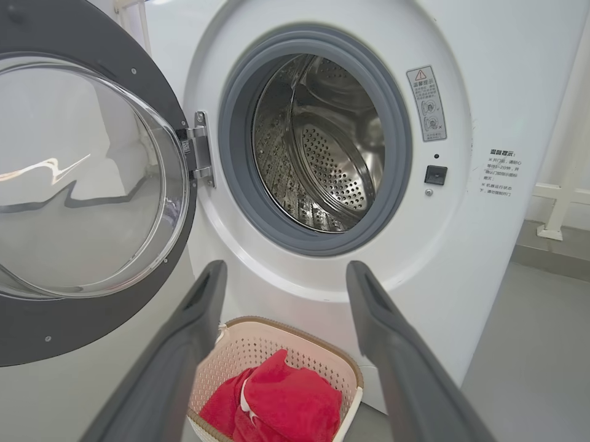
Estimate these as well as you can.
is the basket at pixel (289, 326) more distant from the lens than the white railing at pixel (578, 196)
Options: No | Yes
No

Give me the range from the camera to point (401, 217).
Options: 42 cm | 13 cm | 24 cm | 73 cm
42 cm

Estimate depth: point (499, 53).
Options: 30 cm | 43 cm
30 cm

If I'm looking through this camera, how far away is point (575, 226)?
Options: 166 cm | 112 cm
112 cm

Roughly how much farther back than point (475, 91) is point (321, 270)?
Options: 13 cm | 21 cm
21 cm

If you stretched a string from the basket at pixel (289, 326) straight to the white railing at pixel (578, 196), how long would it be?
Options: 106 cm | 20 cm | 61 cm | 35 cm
106 cm

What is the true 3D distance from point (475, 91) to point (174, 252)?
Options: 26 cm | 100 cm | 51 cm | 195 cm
51 cm

